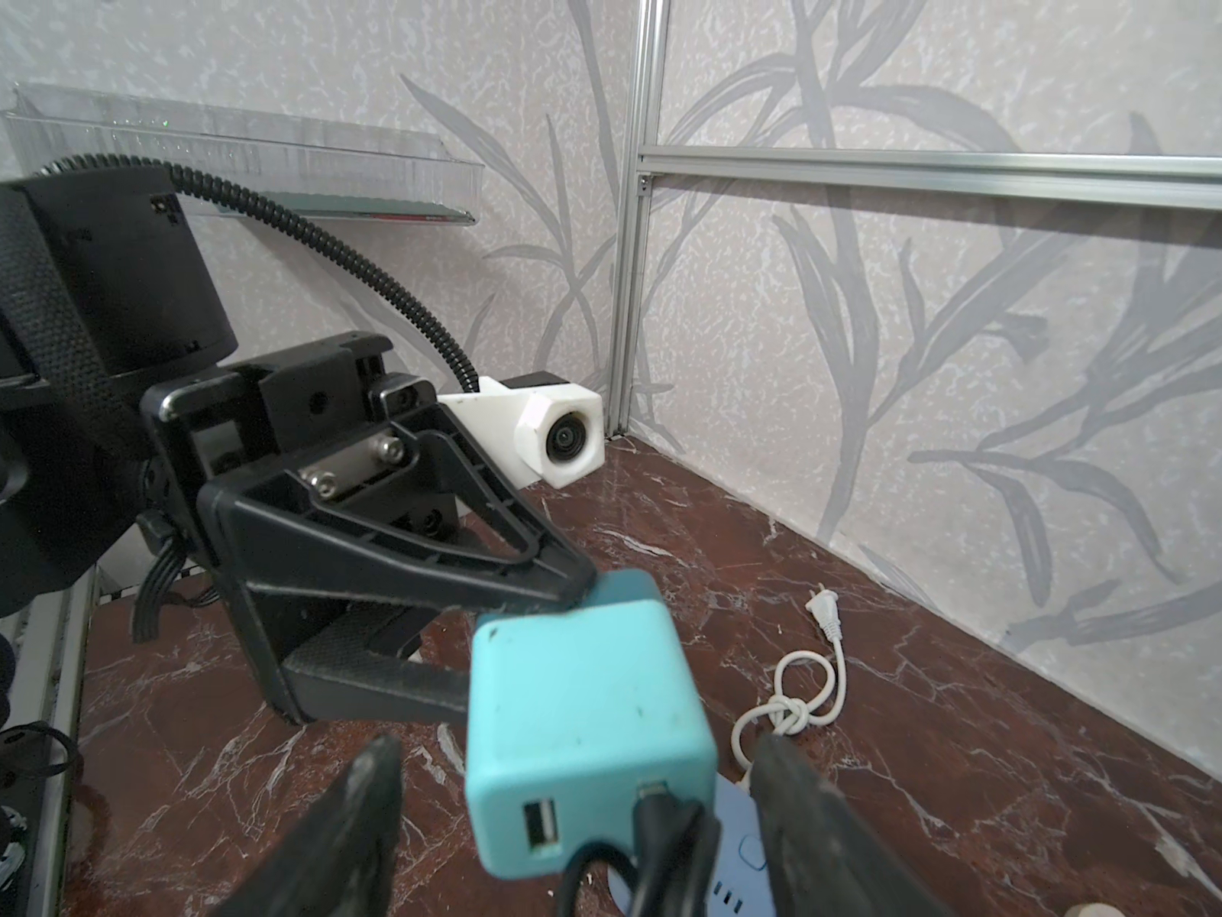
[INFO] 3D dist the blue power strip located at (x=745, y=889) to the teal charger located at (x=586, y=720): 30 cm.
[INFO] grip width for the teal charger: 4 cm.
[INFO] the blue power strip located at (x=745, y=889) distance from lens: 30 cm.
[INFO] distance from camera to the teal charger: 8 cm.
